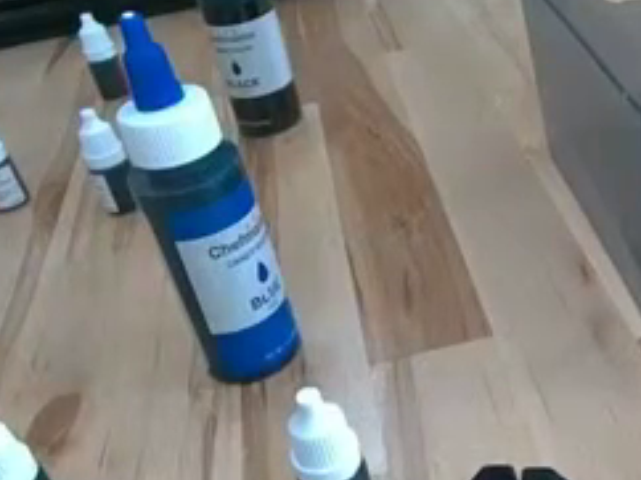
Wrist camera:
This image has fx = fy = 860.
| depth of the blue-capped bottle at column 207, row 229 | 10.1 in |
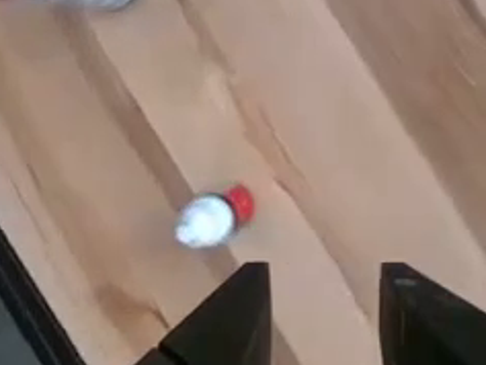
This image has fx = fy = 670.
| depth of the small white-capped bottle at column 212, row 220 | 9.3 in |
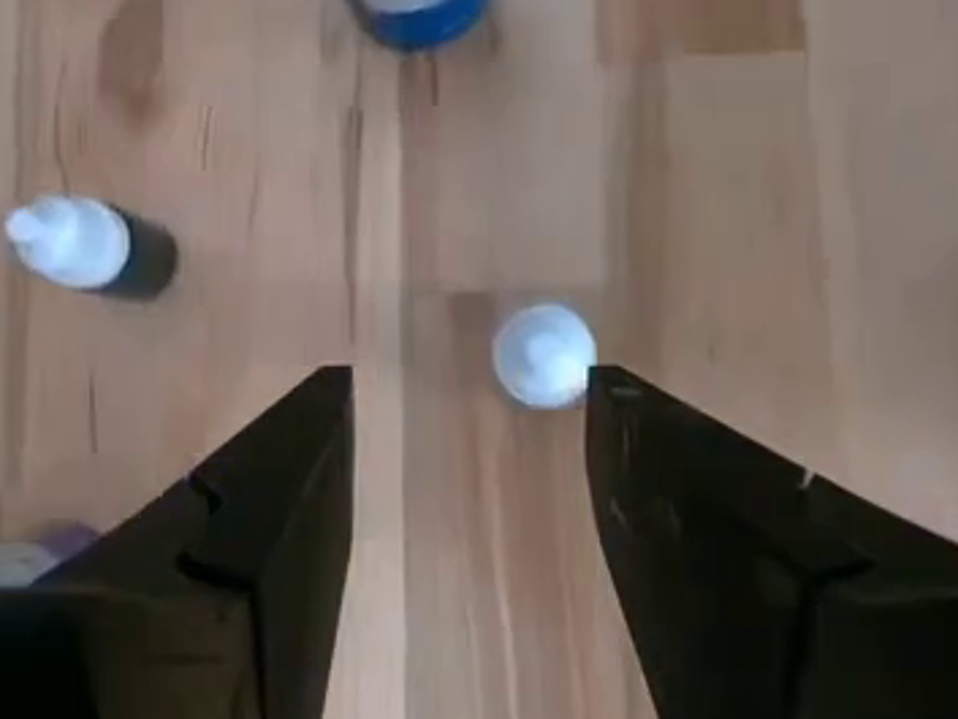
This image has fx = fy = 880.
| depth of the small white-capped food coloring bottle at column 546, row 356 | 5.8 in |
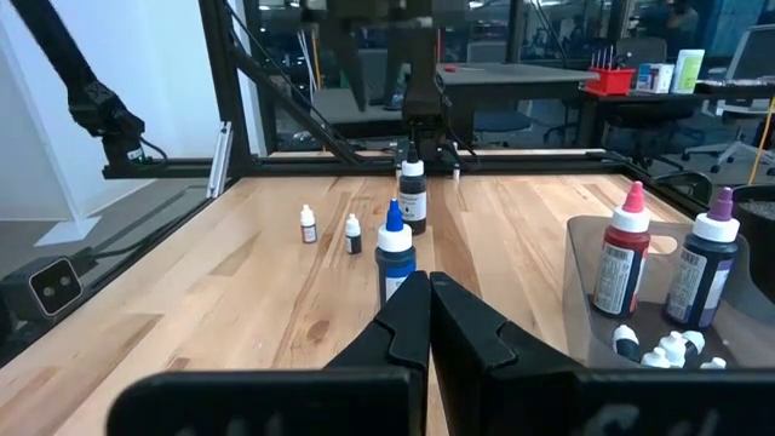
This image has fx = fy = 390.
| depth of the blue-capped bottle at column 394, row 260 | 12.4 in |
